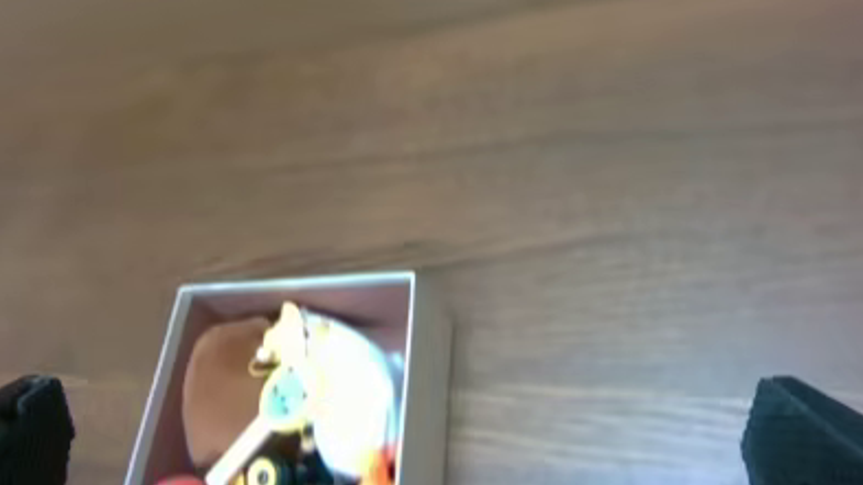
Quick one: lateral offset from the jaws to the brown plush toy at (216, 409)? -> Left by 12.7cm
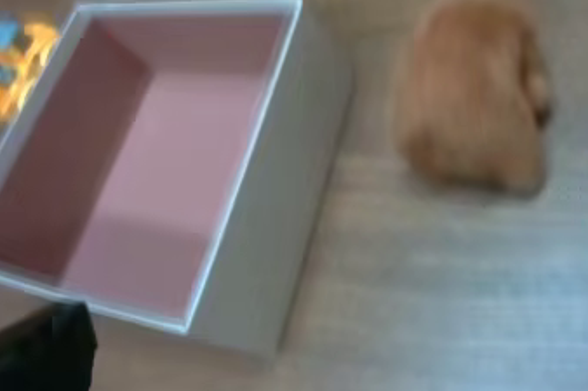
Quick one: lateral offset from the jaws to the brown plush toy at (472, 92)? -> Right by 5.8cm
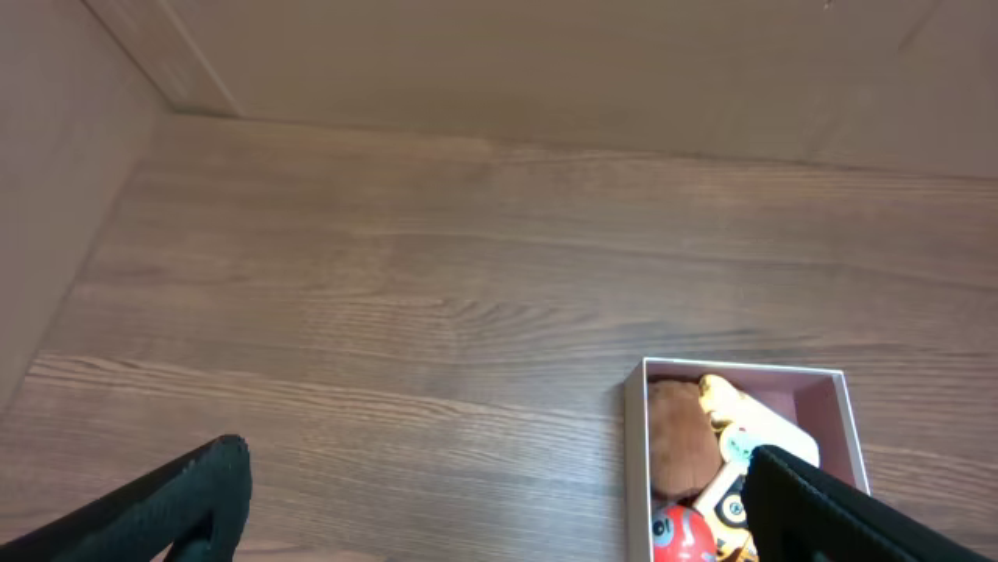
Quick one: lateral offset from the jaws to the red ball at (680, 531)? -> Right by 15.1cm
